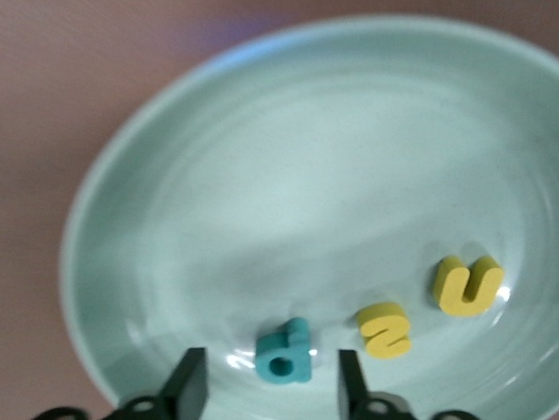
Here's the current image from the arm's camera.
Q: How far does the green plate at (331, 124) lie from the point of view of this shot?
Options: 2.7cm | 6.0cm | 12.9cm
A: 12.9cm
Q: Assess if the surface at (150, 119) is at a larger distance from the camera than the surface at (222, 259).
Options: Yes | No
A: No
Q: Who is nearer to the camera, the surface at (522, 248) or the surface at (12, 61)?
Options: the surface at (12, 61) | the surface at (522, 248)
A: the surface at (12, 61)
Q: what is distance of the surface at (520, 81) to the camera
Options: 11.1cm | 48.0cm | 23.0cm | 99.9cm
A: 11.1cm
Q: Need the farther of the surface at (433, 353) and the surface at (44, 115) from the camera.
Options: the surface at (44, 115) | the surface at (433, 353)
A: the surface at (433, 353)
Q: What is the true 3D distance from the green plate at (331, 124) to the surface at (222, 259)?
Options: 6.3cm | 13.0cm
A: 6.3cm
